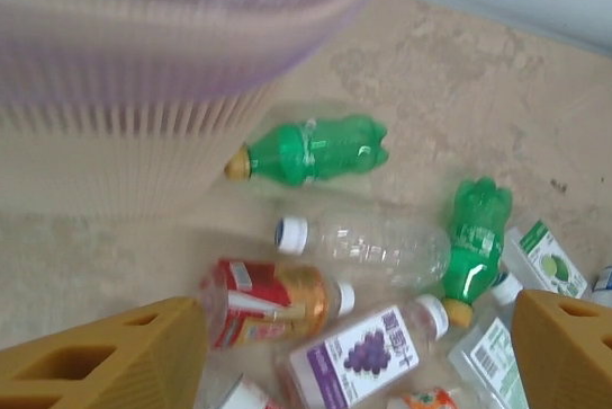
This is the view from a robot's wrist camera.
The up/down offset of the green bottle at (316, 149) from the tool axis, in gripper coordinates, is 0.102 metres down.
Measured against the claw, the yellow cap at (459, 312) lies right.
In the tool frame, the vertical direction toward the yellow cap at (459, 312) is down.
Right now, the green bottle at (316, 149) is 0.311 metres from the gripper tips.
